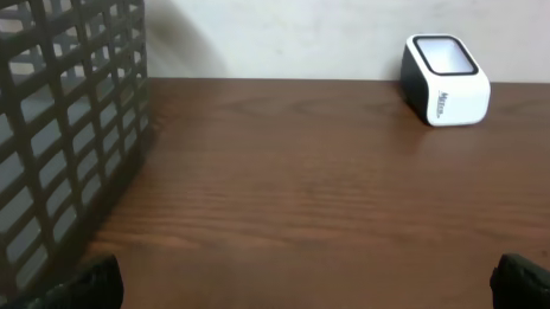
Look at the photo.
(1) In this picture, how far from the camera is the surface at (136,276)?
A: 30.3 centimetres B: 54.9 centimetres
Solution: A
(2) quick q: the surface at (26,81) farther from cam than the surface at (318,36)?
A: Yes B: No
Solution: B
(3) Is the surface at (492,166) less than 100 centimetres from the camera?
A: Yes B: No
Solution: A
